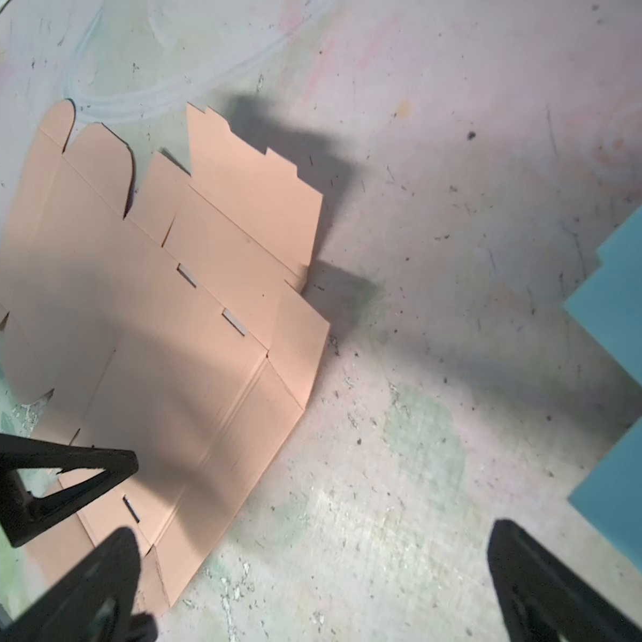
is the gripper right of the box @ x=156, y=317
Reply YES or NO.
YES.
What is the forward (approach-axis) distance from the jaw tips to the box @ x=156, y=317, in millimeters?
About 155 mm.
